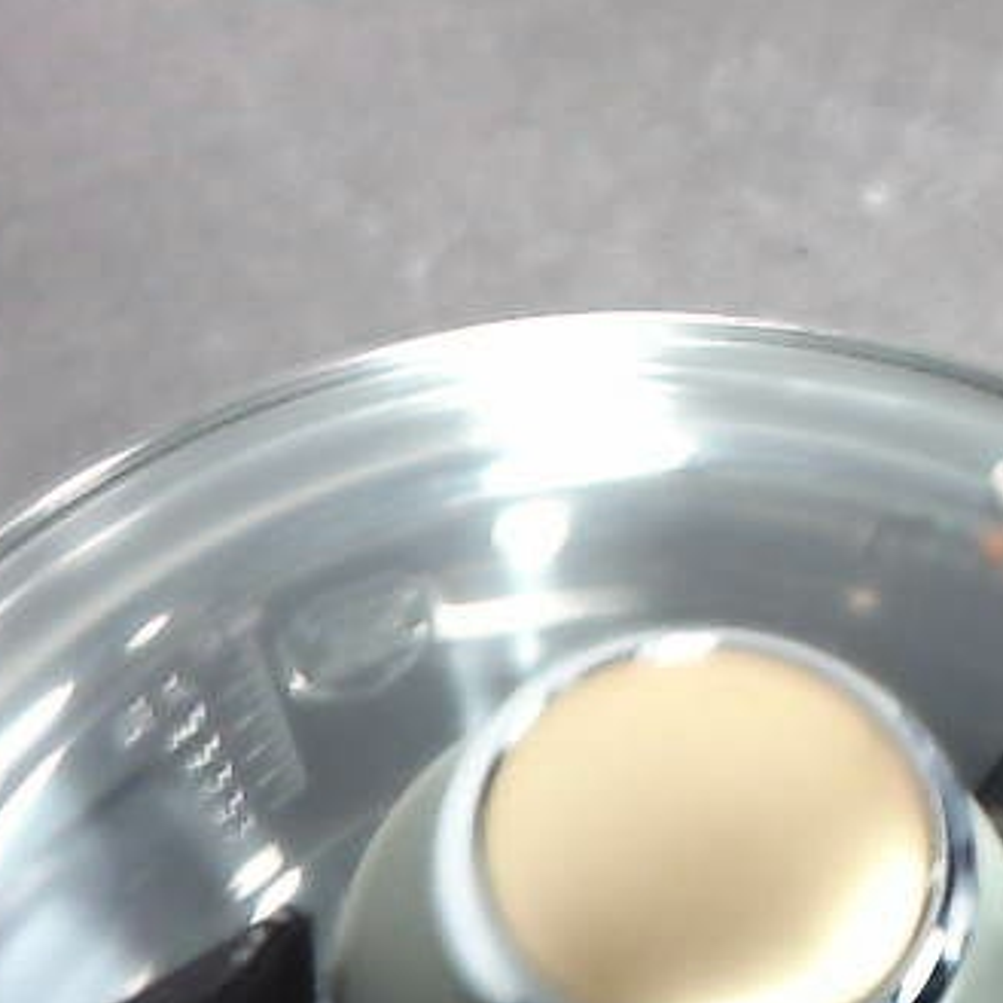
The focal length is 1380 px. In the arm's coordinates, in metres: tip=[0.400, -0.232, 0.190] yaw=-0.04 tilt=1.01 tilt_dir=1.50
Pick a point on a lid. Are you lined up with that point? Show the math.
Lid: pixel (629, 455)
Spot straight below the gripper: (707, 949)
Offset right in the picture: about -0.010 m
Offset up in the picture: about 0.104 m
Picture right, in the arm's axes = (cos(yaw), sin(yaw)) = (cos(-0.04), sin(-0.04)) = (0.999, -0.040)
Picture up, in the arm's axes = (-sin(yaw), cos(yaw)) = (0.040, 0.999)
Move = offset right * picture right + offset up * picture up = -0.010 * (0.999, -0.040) + 0.104 * (0.040, 0.999) = (-0.006, 0.104) m
Target = tip + move = (0.400, -0.232) + (-0.006, 0.104) = (0.394, -0.128) m
Distance to move = sqrt((-0.006)^2 + 0.104^2) = 0.104 m
Lined up (within 0.02 m)? 0.104 >= 0.02, so no
